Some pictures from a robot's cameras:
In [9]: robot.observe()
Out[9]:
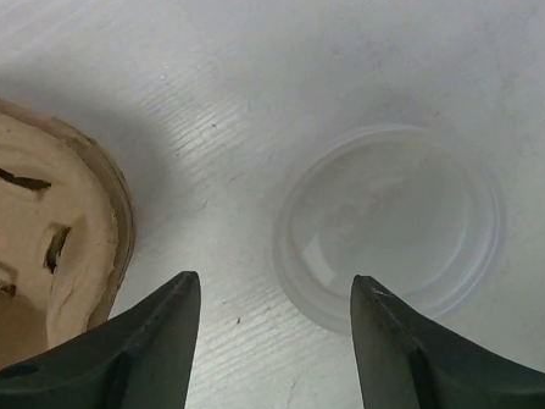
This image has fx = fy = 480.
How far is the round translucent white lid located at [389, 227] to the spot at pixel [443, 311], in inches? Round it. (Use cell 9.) Looks like 2 inches.
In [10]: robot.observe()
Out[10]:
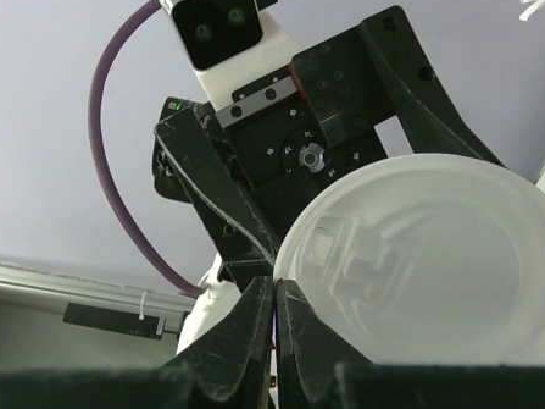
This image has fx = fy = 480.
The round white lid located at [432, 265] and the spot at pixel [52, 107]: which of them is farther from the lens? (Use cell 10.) The farther one is the spot at pixel [52, 107].
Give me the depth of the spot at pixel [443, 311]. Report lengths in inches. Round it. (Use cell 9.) The depth is 9 inches.
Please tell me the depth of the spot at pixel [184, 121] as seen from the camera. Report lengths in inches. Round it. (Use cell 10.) 9 inches or so.
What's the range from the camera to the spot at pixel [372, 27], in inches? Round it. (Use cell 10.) Somewhere near 9 inches.
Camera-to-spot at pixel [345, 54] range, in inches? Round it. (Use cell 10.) Its depth is about 10 inches.
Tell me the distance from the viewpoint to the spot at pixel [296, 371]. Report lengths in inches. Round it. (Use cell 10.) 3 inches or so.
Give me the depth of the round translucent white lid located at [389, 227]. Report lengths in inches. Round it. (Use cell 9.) The depth is 8 inches.
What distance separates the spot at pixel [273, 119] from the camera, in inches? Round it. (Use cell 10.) Roughly 10 inches from the viewpoint.
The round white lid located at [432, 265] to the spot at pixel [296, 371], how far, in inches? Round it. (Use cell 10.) It comes to 4 inches.
